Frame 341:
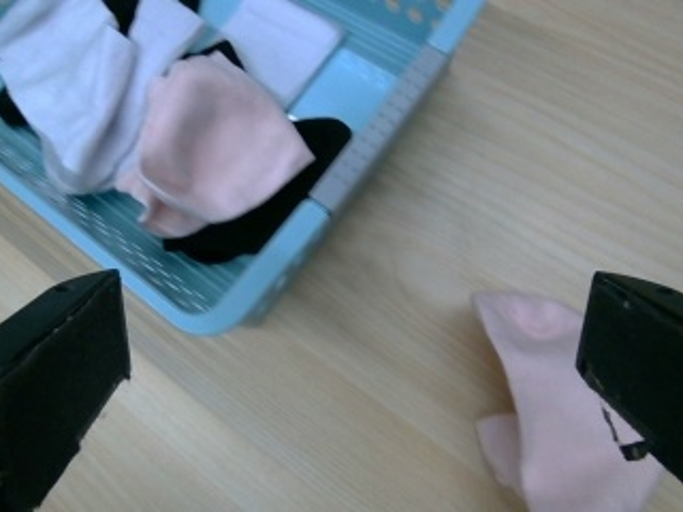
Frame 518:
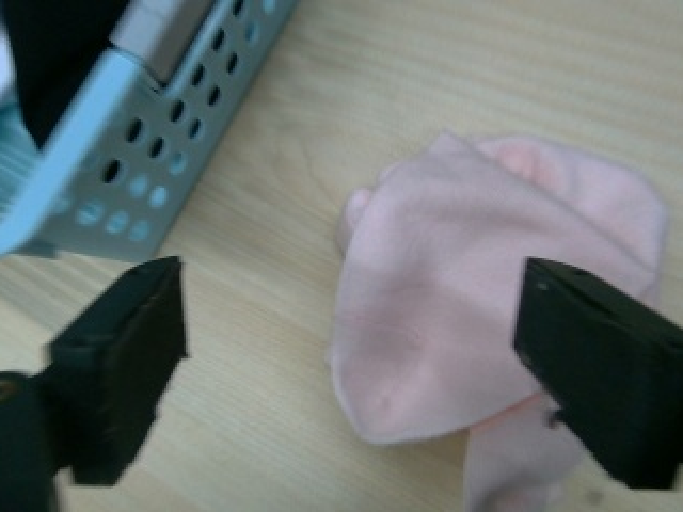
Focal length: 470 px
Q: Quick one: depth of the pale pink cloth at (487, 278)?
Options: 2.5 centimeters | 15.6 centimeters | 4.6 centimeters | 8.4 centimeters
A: 15.6 centimeters
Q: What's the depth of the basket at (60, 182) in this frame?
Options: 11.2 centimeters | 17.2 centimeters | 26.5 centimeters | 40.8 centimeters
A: 11.2 centimeters
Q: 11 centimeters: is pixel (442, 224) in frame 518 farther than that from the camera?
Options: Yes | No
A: Yes
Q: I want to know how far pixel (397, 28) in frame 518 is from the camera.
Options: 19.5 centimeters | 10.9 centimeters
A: 19.5 centimeters
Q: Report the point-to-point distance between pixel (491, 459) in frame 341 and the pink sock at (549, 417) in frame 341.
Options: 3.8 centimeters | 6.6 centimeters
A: 3.8 centimeters
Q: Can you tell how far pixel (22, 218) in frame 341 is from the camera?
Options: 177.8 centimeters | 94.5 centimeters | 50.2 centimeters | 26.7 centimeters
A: 26.7 centimeters
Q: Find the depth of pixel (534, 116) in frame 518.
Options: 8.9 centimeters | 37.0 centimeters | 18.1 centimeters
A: 18.1 centimeters
